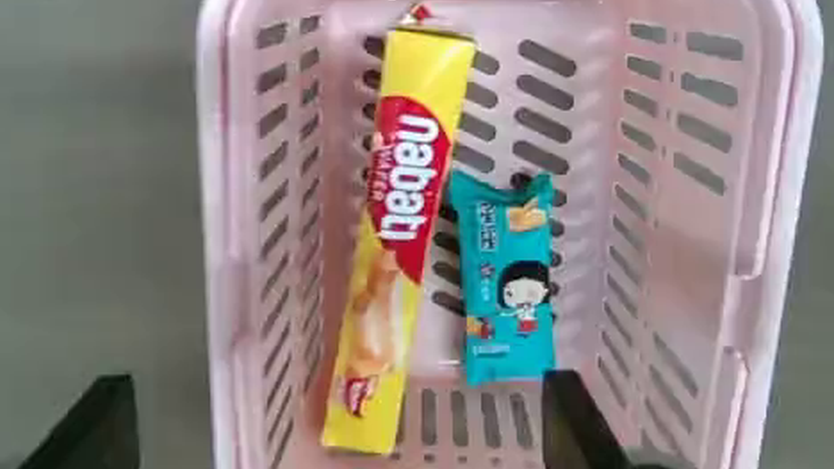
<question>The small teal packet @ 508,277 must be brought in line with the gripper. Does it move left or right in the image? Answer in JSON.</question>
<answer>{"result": "left"}</answer>
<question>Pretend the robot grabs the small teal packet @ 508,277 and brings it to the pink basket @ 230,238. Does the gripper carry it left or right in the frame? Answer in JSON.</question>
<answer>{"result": "left"}</answer>
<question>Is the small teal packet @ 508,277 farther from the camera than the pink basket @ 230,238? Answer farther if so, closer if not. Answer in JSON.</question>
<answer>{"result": "farther"}</answer>
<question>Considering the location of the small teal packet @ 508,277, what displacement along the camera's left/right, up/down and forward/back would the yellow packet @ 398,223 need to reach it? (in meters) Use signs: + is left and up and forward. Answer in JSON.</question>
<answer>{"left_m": -0.06, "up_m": -0.04, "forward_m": 0.07}</answer>
